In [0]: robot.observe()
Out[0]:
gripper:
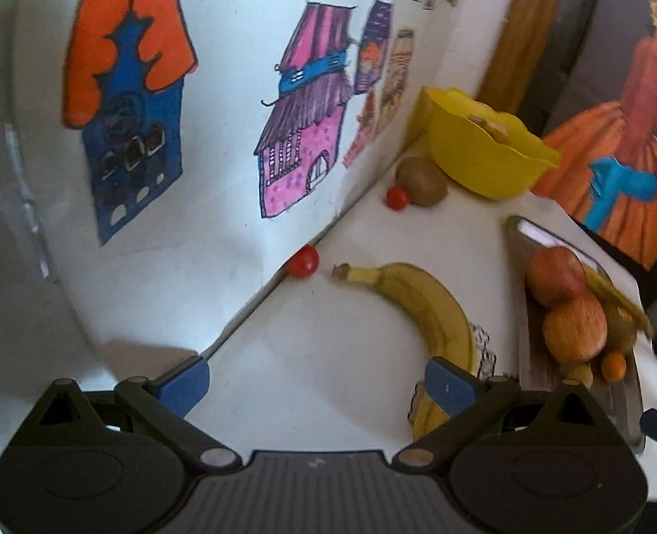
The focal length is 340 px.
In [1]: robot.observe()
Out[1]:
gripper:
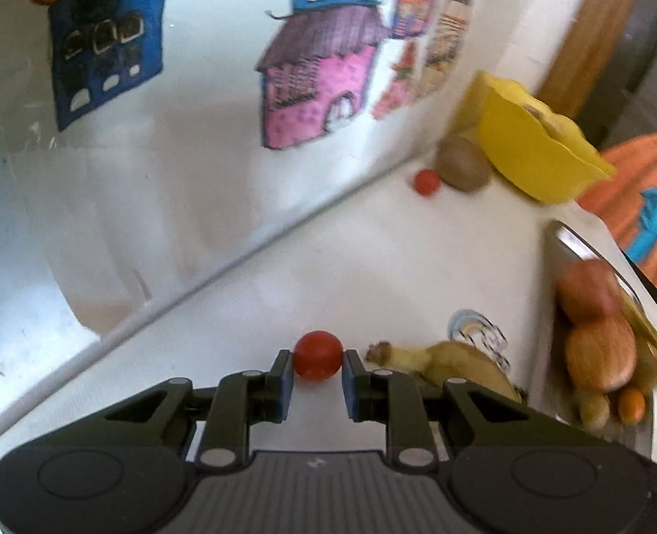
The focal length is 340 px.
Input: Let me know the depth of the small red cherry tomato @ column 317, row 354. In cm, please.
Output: Approx. 15.0 centimetres
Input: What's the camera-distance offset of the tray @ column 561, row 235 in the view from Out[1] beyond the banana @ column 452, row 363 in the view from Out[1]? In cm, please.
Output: Approx. 17.7 centimetres
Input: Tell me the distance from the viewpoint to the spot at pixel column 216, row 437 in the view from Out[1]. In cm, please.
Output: Approx. 6.4 centimetres
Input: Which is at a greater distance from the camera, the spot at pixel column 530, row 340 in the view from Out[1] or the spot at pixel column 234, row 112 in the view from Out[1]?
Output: The spot at pixel column 530, row 340 in the view from Out[1]
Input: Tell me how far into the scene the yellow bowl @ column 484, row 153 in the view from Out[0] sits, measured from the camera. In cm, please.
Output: Approx. 36.5 centimetres
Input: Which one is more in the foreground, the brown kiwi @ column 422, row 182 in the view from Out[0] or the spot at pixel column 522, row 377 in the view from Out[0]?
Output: The spot at pixel column 522, row 377 in the view from Out[0]
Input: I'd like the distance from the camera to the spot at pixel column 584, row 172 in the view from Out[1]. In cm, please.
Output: Approx. 29.3 centimetres
